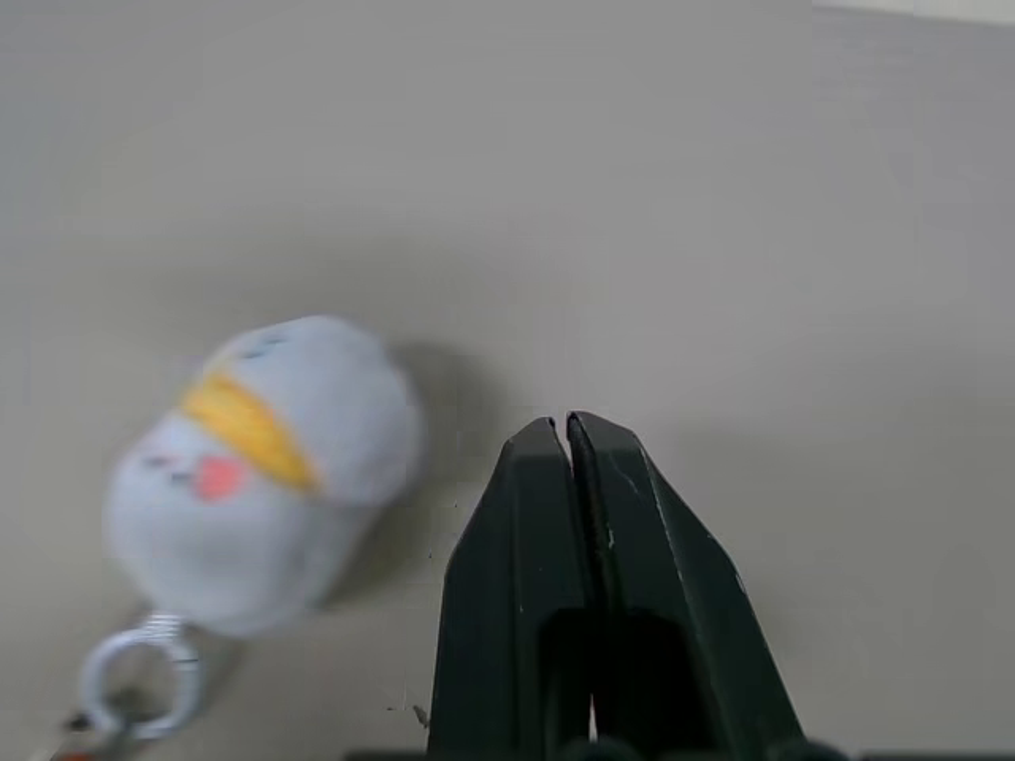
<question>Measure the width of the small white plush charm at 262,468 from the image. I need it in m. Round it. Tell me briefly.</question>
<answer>Approximately 0.05 m.</answer>
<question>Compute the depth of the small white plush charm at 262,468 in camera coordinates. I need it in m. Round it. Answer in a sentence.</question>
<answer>I'd estimate 0.12 m.</answer>
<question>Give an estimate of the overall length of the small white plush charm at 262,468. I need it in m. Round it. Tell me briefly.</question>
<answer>Maybe 0.07 m.</answer>
